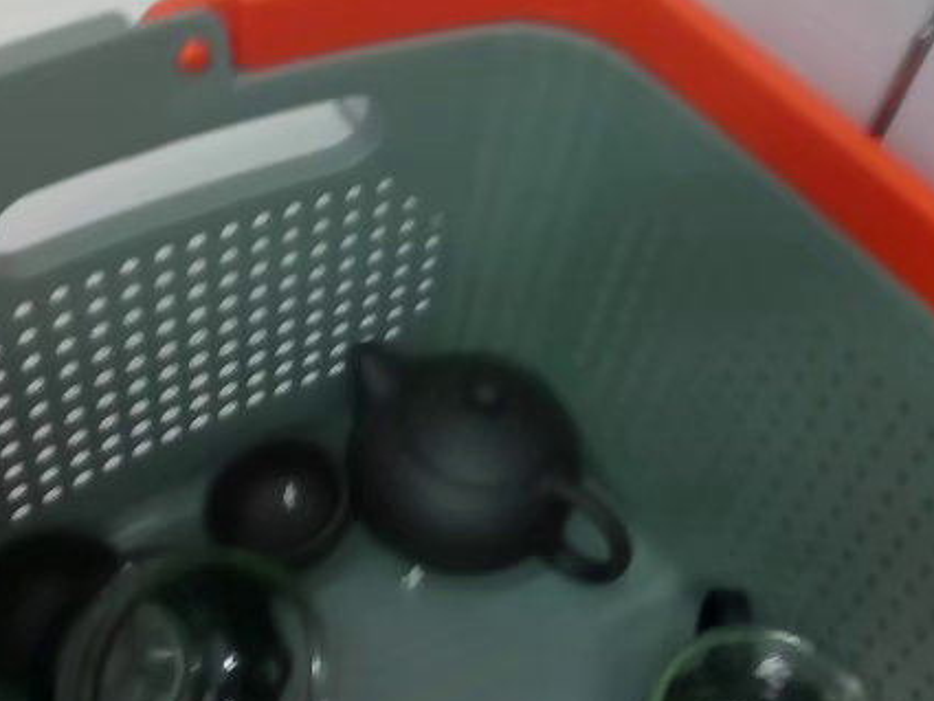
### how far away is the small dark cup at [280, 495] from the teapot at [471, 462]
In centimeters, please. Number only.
6.5

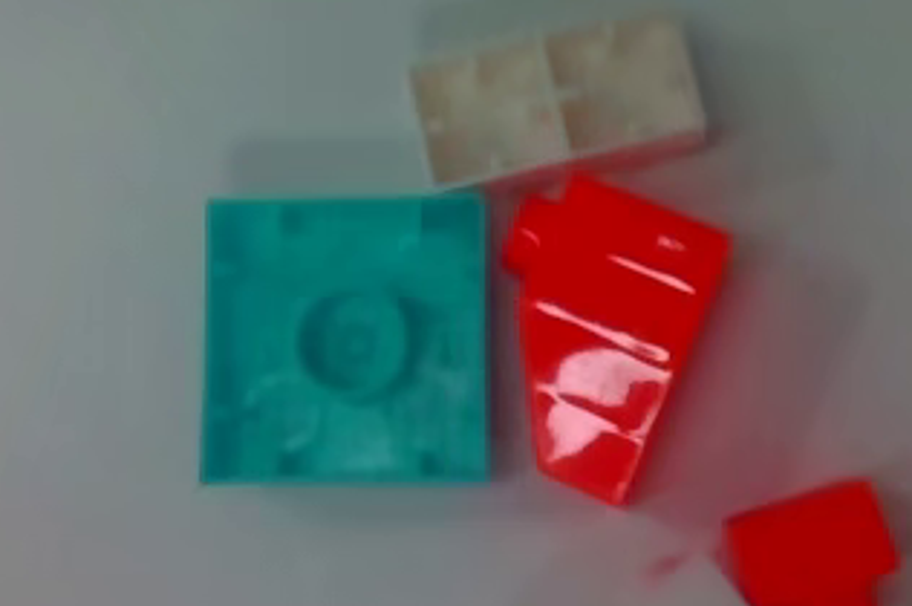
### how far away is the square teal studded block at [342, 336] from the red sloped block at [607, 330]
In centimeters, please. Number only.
2.9

